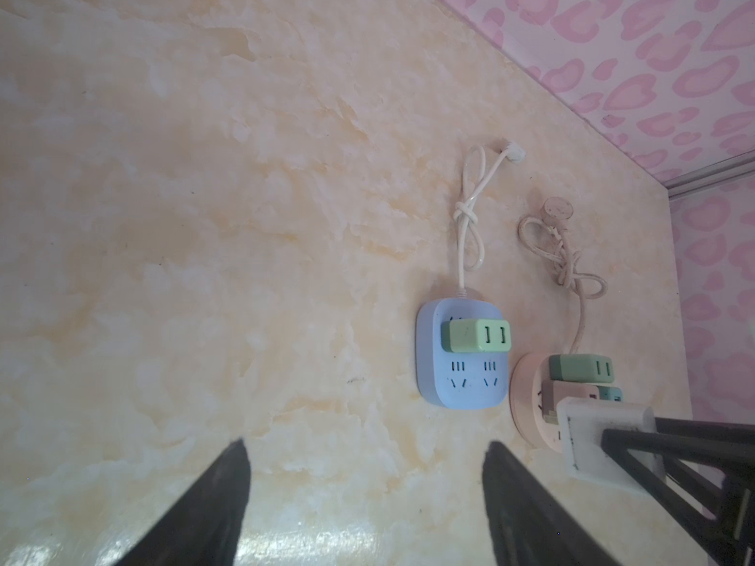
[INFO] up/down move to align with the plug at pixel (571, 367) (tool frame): 5.9 inches down
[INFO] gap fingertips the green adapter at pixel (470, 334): 7.9 inches
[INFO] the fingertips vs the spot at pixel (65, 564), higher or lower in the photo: higher
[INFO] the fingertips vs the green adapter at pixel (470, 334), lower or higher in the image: lower
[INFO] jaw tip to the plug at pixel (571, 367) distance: 13.4 inches
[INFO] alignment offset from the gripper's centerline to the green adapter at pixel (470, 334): 3.6 inches to the right, then 3.0 inches down
